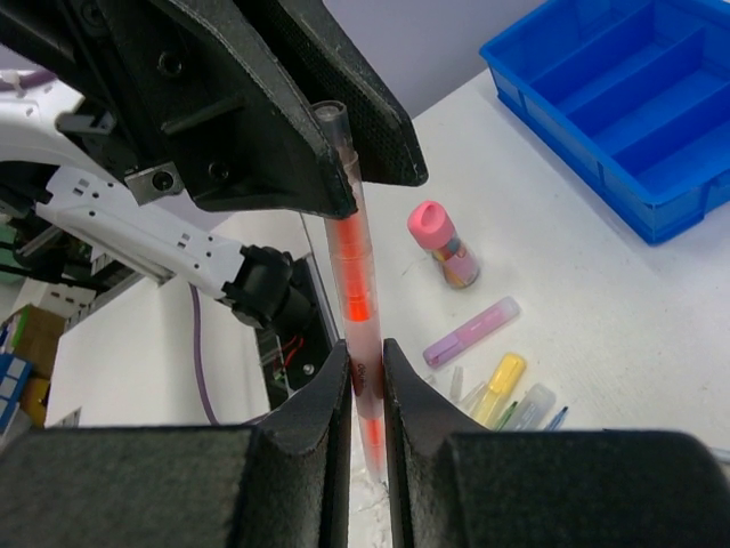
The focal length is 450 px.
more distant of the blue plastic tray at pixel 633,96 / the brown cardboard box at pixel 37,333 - The brown cardboard box
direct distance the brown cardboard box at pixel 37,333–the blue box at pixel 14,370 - 22.8 cm
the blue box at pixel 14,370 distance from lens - 210.5 cm
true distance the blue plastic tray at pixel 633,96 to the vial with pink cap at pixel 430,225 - 30.1 cm
